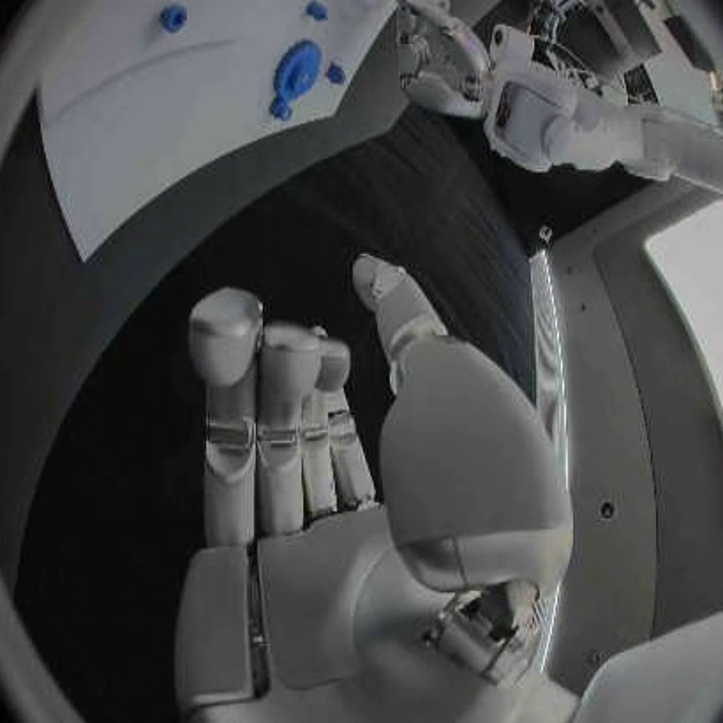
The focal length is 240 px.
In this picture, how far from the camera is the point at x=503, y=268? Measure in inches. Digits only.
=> 69.5
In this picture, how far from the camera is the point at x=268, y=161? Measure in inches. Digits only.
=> 11.7
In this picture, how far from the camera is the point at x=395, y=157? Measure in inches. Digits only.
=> 48.6
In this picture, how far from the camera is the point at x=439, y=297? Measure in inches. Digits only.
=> 43.4
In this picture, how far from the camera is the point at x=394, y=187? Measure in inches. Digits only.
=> 44.4
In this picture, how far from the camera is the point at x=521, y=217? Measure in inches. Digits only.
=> 97.5
